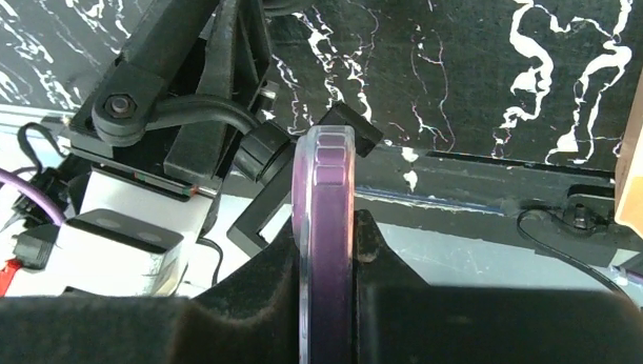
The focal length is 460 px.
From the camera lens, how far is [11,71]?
52.3 cm

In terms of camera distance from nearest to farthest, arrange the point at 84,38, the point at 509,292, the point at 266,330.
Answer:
the point at 509,292, the point at 266,330, the point at 84,38

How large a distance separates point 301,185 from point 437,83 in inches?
8.82

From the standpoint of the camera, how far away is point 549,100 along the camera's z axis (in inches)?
10.97

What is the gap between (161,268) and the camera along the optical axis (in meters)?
0.196

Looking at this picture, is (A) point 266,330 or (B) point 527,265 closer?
(A) point 266,330

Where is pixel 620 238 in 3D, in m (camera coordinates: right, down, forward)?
(0.247, 0.047, 0.358)

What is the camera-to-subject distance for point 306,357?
93 mm

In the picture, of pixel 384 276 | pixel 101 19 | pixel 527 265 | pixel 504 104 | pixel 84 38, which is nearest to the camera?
pixel 384 276

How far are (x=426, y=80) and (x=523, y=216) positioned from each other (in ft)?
0.520

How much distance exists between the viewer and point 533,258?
0.437 metres

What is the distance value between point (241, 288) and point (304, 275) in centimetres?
1.9

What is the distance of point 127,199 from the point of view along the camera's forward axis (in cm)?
22.8

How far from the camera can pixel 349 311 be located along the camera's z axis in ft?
0.311

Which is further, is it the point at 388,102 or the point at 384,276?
the point at 388,102

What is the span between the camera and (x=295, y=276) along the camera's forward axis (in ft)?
0.308

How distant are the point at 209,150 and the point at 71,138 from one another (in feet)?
0.205

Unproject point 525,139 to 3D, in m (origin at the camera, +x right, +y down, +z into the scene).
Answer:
(0.146, -0.030, 0.314)

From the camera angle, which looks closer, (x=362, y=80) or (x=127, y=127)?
(x=127, y=127)

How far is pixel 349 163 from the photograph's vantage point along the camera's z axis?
10.2 centimetres

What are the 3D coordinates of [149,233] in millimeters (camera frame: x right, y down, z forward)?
(-77, 23, 213)

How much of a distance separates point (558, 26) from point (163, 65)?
0.665 feet

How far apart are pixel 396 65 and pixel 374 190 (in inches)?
6.50
